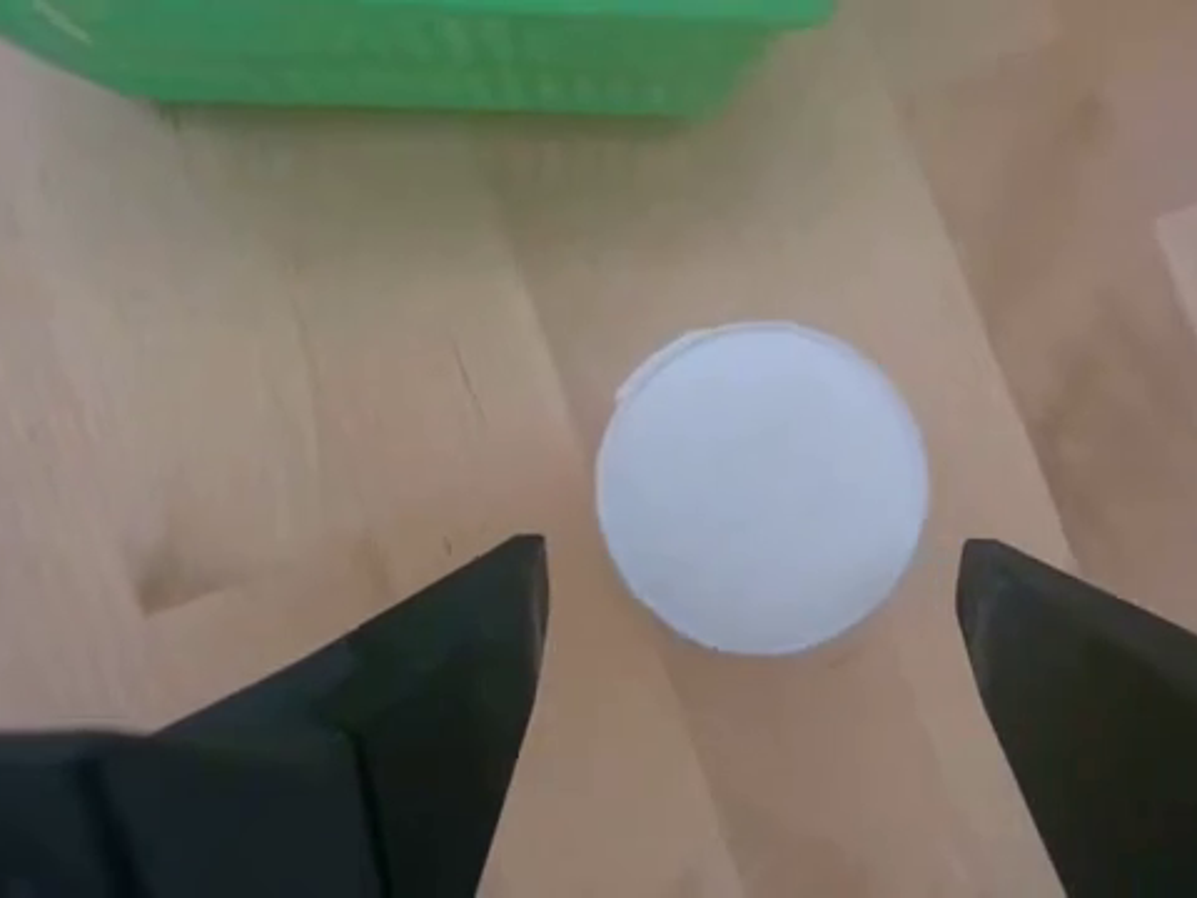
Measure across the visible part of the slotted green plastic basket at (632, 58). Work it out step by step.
Actual size: about 12.7 cm
Edge pixels: (38, 57), (759, 57)
Apparent size = 759 - 38 = 721 px
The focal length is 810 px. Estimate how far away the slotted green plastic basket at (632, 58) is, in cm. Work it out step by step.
Distance from the camera = focal length * actual size / apparent size = 810 * 12.7 / 721 = 14.3 cm
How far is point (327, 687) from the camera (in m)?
0.06
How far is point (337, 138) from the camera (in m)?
0.17
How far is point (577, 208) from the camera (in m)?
0.17
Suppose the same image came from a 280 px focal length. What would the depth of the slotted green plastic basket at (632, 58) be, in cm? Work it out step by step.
Distance from the camera = focal length * actual size / apparent size = 280 * 12.7 / 721 = 4.9 cm
